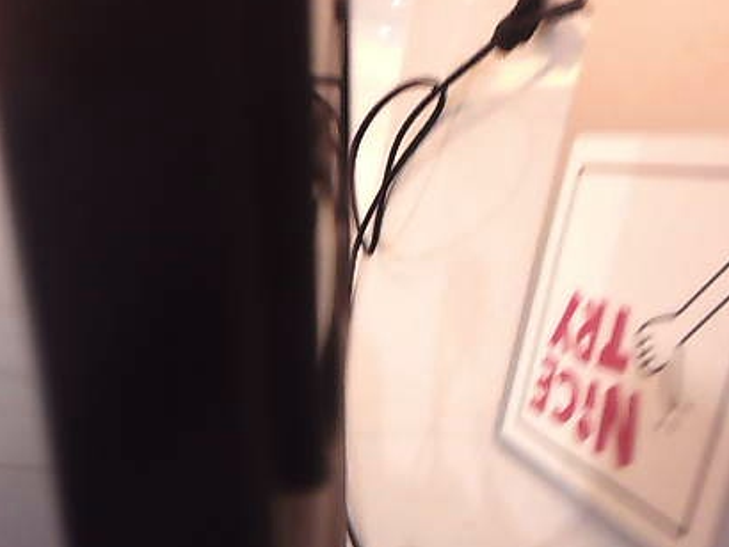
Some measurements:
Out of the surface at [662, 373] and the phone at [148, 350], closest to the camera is the phone at [148, 350].
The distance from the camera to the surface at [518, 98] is 33 centimeters.
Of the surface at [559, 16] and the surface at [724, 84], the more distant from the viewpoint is the surface at [559, 16].
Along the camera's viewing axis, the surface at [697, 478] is 17 centimeters out.
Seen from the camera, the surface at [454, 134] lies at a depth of 38 centimeters.
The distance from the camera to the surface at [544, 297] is 24 centimeters.
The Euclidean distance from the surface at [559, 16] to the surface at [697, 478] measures 18 centimeters.
